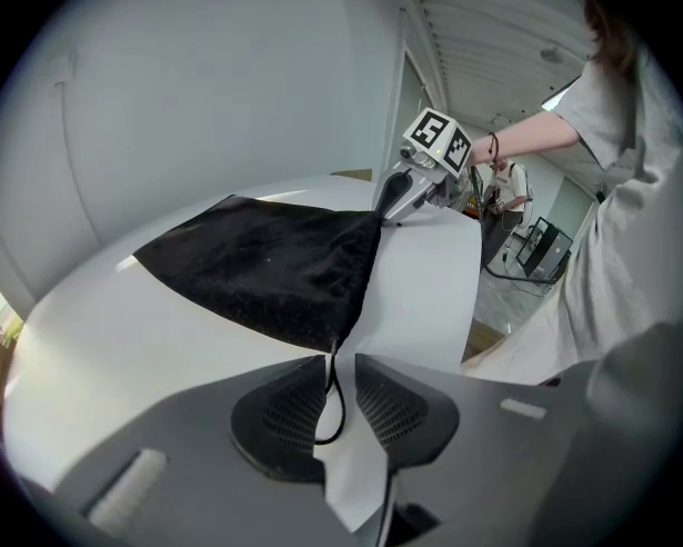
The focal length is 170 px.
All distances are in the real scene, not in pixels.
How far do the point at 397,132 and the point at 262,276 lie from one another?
1.833 meters

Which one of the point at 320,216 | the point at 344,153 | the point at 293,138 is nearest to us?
the point at 320,216

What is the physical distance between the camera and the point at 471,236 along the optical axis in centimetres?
30.8

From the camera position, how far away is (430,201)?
0.896 feet

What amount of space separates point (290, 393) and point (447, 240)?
1.052ft

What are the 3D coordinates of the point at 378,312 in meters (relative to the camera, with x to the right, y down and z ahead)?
(0.034, 0.037, 0.151)

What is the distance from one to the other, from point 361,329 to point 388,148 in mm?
1694

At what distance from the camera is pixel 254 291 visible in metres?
0.142

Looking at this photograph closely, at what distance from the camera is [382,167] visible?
4.631ft

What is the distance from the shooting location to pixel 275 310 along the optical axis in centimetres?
13.0

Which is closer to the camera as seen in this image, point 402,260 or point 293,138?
point 402,260

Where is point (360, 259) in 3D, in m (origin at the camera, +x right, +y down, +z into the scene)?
(0.022, -0.016, 0.191)

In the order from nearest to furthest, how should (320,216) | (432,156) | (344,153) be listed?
(432,156) → (320,216) → (344,153)

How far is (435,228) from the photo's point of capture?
30.9 cm

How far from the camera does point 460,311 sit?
0.157m

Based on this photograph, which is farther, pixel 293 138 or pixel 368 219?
pixel 293 138

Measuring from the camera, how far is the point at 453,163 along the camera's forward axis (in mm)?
192

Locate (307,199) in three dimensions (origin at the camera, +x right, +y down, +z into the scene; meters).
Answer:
(-0.081, -0.175, 0.372)

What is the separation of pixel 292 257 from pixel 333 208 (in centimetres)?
19.3

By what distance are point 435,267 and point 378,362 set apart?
169 millimetres

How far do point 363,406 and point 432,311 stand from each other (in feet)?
0.360

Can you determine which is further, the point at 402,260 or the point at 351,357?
the point at 402,260

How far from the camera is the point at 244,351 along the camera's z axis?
0.363ft
